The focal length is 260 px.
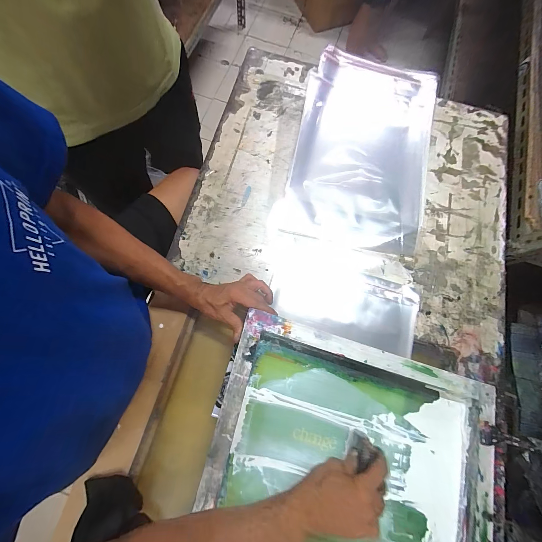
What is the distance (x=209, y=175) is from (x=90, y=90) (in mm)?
250

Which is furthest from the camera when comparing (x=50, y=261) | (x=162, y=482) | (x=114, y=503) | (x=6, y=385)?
(x=162, y=482)

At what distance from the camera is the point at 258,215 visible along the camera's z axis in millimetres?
571

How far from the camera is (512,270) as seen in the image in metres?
0.77

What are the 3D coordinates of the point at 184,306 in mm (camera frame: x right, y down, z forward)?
(-174, 70, 521)

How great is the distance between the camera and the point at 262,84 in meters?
0.66

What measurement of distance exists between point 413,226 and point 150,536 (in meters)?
0.66

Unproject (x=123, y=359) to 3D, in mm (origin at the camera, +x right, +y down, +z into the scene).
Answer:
(-179, 108, 316)

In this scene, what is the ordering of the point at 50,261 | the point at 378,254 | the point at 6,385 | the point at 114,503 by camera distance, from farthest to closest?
the point at 378,254 → the point at 114,503 → the point at 50,261 → the point at 6,385

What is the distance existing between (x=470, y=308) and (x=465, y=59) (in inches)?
49.69

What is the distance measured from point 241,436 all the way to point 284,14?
2.43 meters

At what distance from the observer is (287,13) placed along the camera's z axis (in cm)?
176.0

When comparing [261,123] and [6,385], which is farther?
[261,123]

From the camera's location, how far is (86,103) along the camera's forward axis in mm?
488

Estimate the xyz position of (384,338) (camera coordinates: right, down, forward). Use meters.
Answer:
(0.229, 0.136, 0.525)

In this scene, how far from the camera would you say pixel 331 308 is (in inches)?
21.72

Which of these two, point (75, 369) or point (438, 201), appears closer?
point (75, 369)

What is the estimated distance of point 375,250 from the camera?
569mm

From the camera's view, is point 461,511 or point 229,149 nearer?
point 461,511

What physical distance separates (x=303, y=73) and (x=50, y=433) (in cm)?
82.8

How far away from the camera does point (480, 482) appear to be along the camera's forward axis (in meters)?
0.42

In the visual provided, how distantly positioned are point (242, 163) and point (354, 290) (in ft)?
1.26

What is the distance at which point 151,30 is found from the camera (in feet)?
1.58
